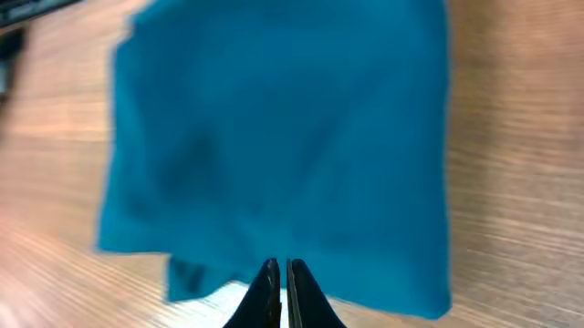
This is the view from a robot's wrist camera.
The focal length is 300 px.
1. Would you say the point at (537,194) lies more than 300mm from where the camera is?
No
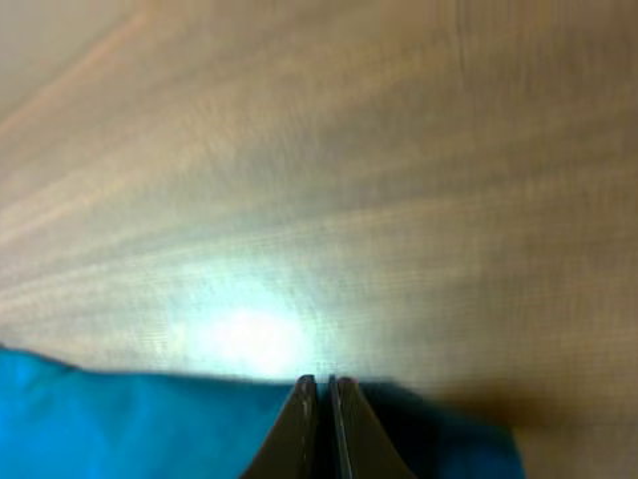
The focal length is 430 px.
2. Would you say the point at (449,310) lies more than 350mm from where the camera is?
No
